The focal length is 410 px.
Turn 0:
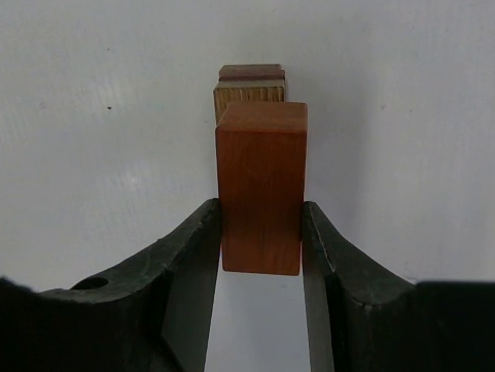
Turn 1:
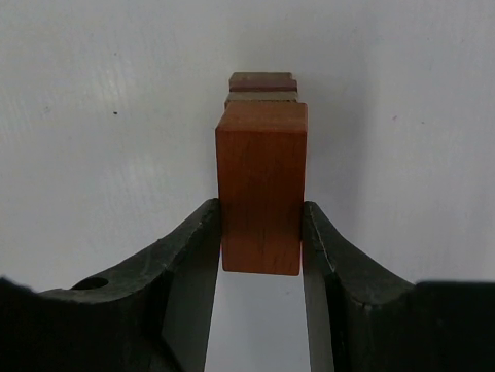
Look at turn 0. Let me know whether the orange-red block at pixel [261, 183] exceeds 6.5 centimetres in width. No.
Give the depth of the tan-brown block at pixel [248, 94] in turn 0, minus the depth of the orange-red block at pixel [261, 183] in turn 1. 2.7 centimetres.
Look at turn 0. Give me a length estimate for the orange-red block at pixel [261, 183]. 6.6 centimetres.
